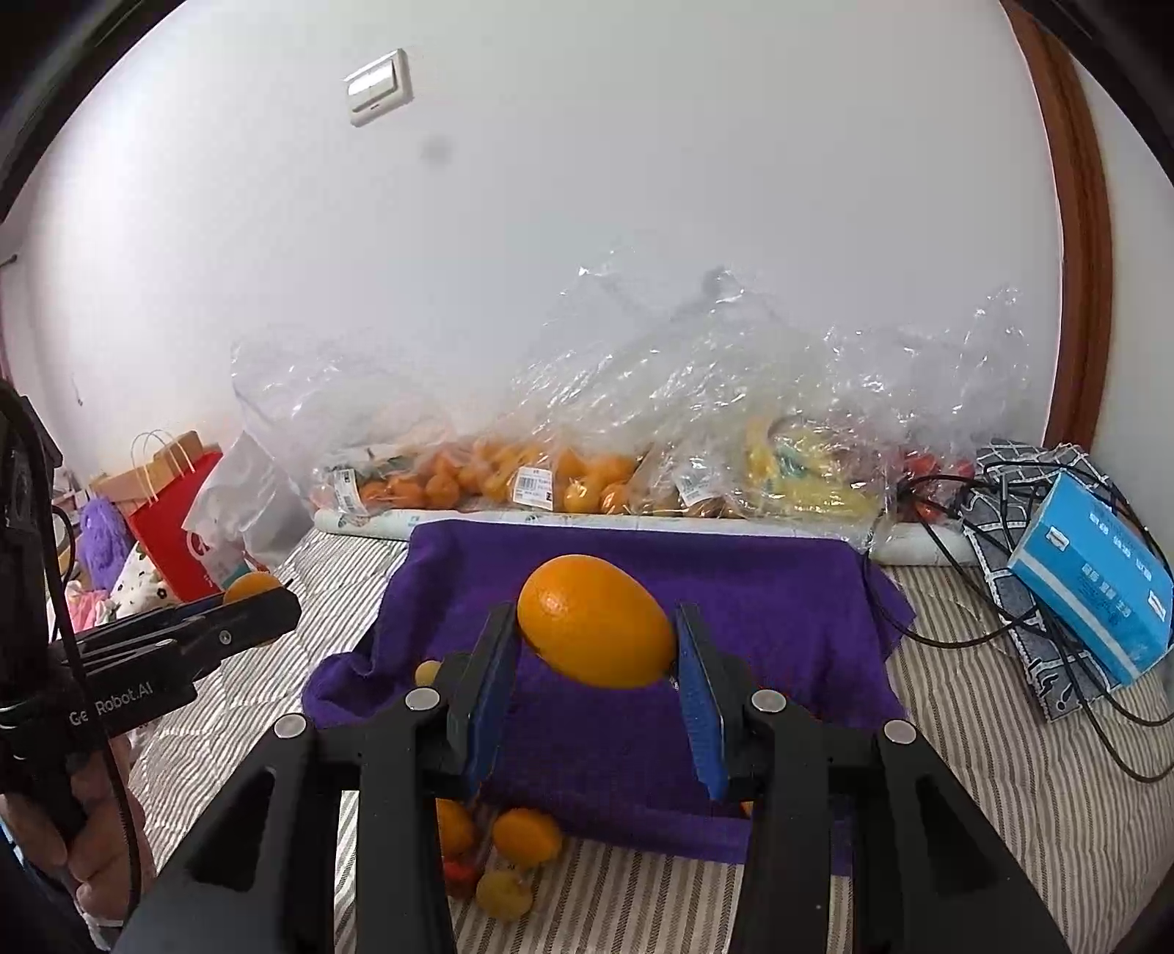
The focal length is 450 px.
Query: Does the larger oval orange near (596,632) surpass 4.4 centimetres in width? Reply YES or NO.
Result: NO
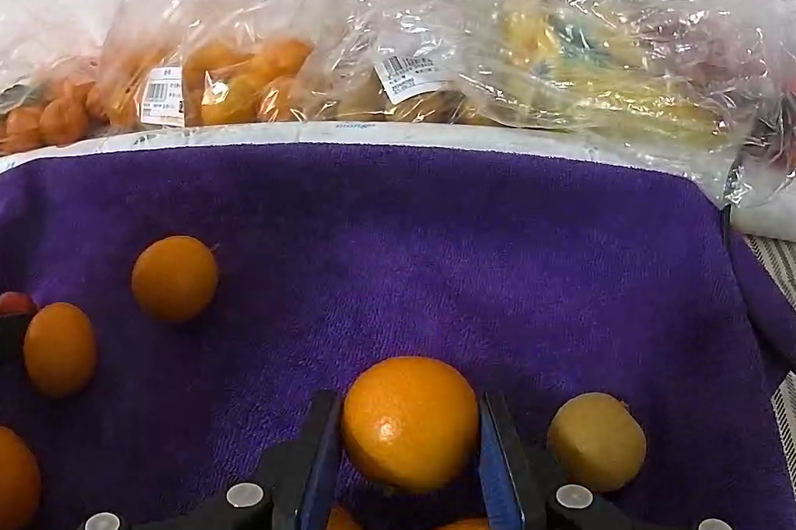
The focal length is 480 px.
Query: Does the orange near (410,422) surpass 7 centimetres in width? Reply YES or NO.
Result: NO
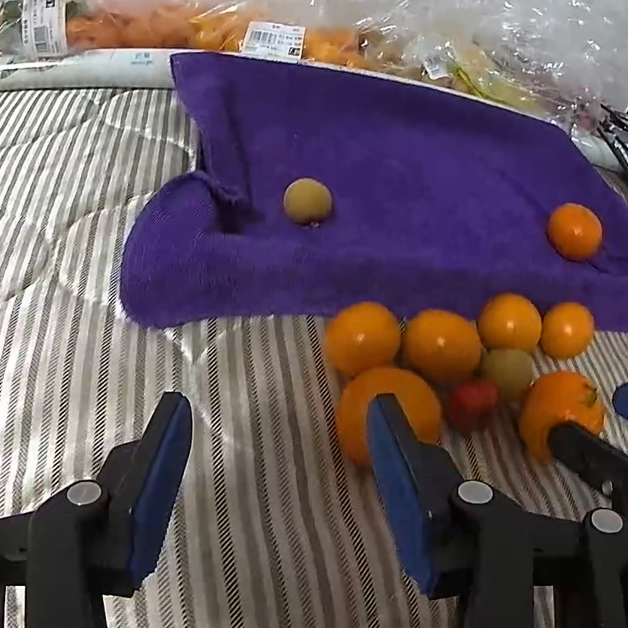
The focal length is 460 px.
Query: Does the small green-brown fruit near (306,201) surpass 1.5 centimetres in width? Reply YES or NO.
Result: YES
